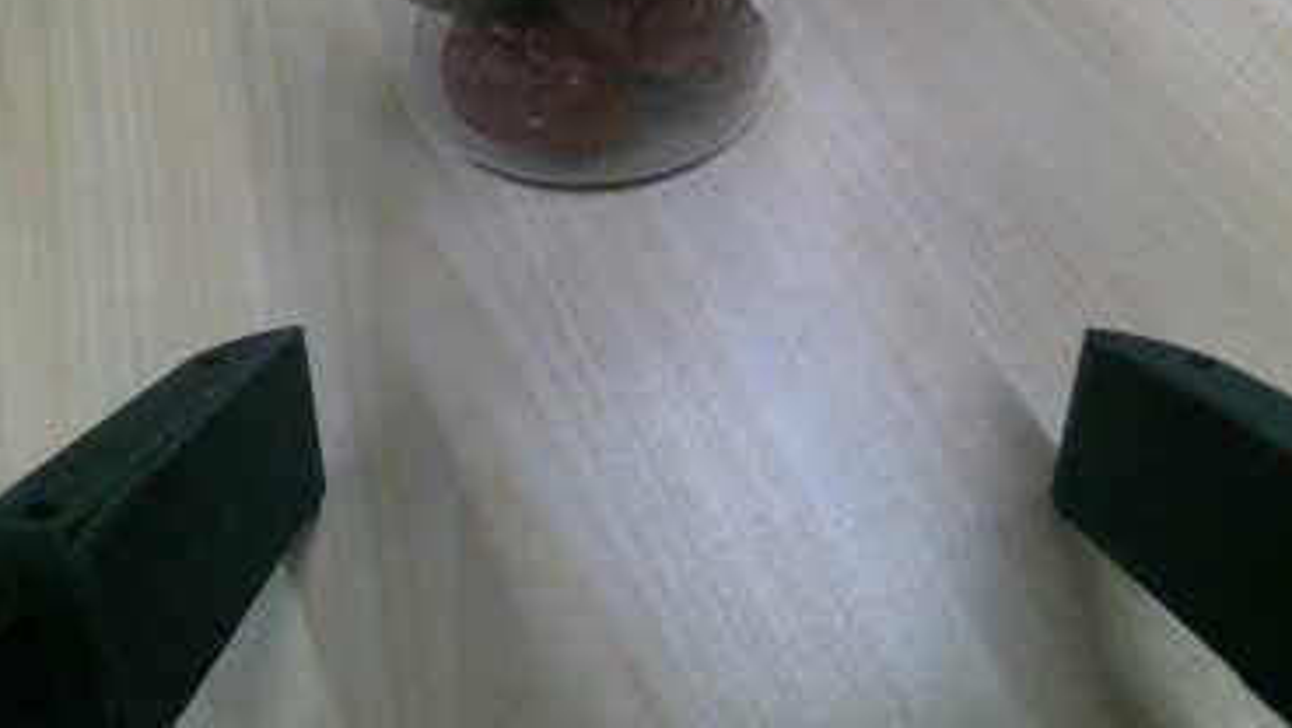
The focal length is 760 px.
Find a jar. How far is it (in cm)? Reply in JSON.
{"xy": [586, 8], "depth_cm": 9.3}
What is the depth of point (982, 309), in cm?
10.8
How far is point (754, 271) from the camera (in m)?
0.110
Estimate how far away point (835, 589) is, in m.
0.091
